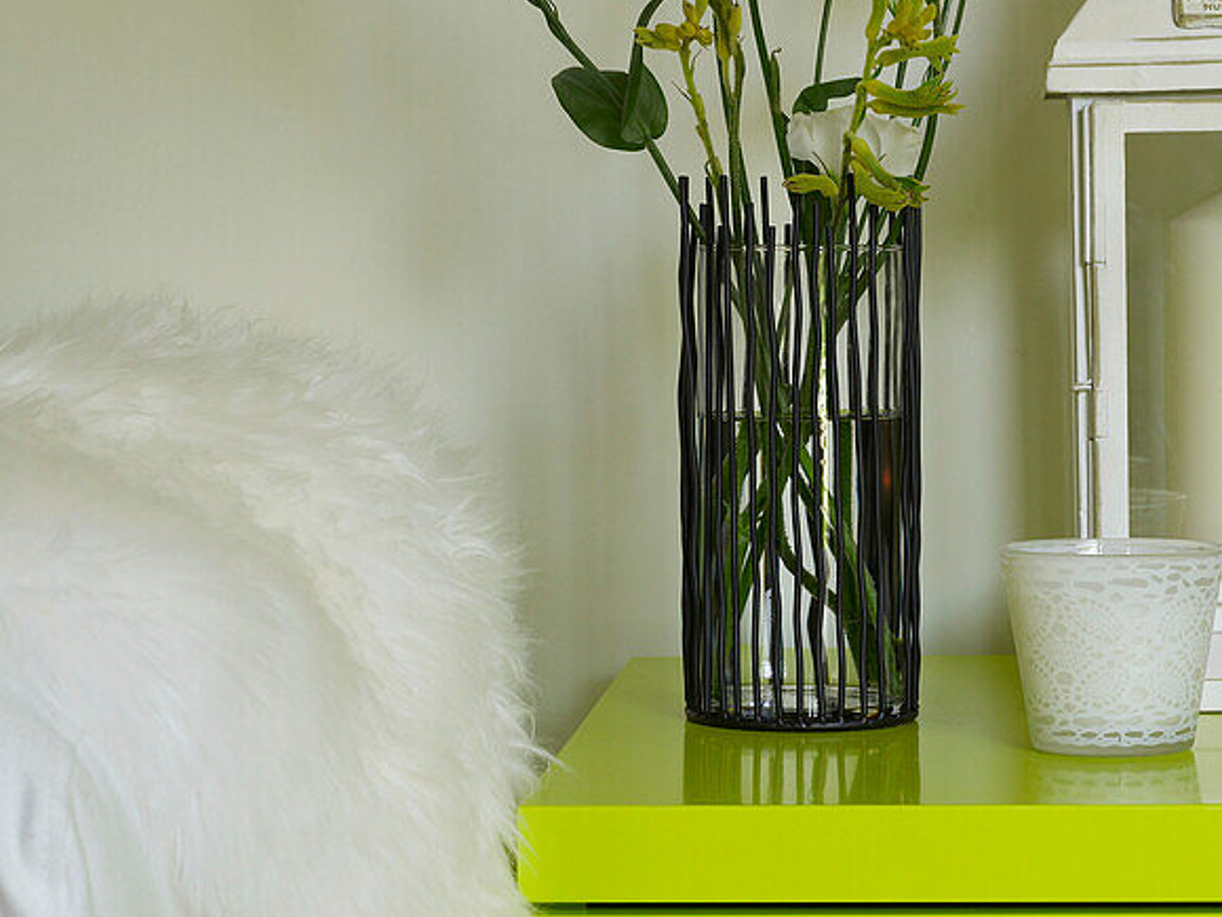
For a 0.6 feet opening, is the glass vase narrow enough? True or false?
true

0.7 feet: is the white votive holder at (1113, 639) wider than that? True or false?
false

